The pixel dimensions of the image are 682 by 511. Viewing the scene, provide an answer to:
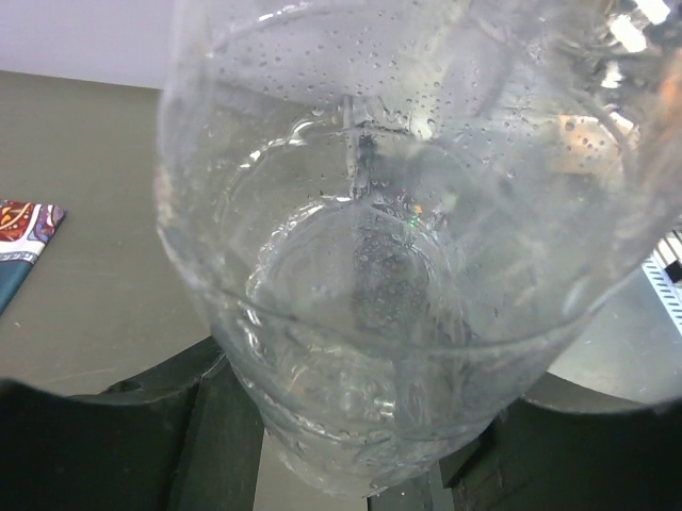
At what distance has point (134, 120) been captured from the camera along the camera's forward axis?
68.0 centimetres

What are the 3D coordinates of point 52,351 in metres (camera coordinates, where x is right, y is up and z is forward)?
(-0.309, -0.101, 0.433)

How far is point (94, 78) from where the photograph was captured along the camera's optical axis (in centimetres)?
74.6

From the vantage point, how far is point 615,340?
561 millimetres

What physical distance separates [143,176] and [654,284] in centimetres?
79.3

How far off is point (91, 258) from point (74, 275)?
2.9 cm

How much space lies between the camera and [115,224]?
54.6 cm

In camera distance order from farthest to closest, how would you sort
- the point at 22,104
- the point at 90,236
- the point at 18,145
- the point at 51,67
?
the point at 51,67 → the point at 22,104 → the point at 18,145 → the point at 90,236

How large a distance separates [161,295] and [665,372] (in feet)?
2.136

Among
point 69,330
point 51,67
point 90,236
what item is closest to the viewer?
point 69,330

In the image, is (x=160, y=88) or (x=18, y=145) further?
(x=160, y=88)

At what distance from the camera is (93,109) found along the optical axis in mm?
681

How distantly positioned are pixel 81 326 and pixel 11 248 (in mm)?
143

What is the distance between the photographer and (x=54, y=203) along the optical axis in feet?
1.801

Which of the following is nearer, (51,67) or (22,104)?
(22,104)

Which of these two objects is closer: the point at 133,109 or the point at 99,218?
the point at 99,218

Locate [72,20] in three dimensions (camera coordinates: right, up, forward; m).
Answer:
(-0.448, 0.387, 0.675)

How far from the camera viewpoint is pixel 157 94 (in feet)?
2.410

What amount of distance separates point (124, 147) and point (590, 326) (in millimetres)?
733

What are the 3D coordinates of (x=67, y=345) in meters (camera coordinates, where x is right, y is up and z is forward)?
(-0.298, -0.095, 0.439)

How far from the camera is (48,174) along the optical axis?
1.898 feet

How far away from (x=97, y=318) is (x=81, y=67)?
524 millimetres

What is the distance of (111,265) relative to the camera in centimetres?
50.8
